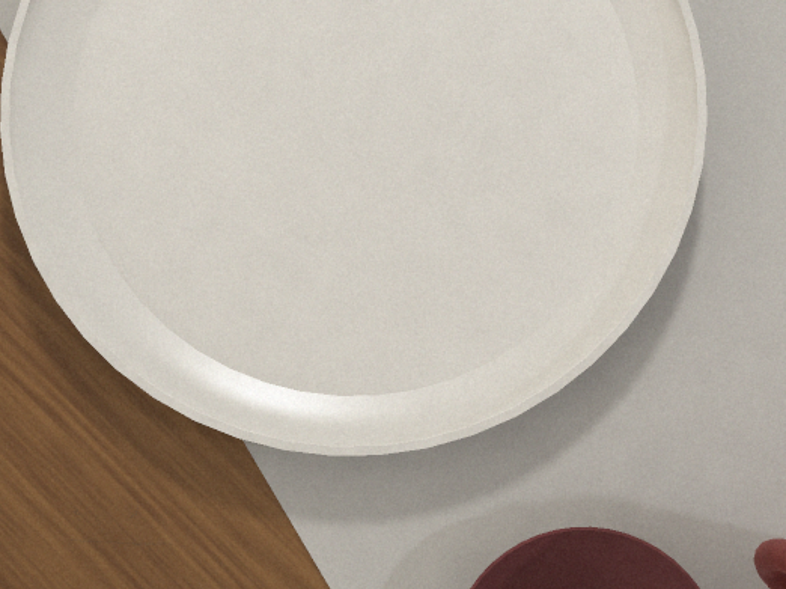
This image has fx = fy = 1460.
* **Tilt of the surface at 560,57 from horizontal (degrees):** 0 degrees
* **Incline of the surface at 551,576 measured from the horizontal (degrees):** 45 degrees
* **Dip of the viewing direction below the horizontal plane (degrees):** 80 degrees
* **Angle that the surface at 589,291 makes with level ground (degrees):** 21 degrees
